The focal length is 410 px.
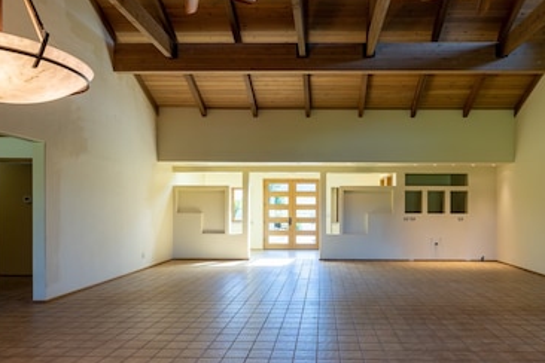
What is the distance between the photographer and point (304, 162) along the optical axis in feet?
29.9

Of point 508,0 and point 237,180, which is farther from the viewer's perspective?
point 237,180

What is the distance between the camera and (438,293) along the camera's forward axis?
19.4 feet

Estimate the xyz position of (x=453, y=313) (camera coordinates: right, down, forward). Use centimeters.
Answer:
(223, 162, 475)

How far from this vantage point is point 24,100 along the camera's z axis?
289cm

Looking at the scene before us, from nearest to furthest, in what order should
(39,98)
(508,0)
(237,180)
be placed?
(39,98)
(508,0)
(237,180)

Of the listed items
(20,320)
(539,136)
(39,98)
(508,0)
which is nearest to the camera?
(39,98)

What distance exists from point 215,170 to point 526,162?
715cm

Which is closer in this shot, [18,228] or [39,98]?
[39,98]

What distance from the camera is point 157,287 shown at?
6.76 meters

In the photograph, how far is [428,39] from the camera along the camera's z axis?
6.87m

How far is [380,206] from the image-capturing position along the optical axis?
9.93m

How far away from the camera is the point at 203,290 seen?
647 cm

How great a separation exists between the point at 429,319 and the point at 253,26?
5.26m

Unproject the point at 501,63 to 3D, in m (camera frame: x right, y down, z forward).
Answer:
(3.80, -1.95, 6.57)

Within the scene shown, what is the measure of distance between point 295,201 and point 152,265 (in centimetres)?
484

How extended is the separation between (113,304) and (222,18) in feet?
15.2

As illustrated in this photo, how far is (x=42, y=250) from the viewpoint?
5742mm

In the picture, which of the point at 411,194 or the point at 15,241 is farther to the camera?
the point at 411,194

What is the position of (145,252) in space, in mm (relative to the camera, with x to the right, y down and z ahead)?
(-2569, 1488, 8790)

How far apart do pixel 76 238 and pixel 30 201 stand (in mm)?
2053

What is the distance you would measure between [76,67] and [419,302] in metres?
4.76

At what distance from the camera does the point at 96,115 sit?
6.94 meters
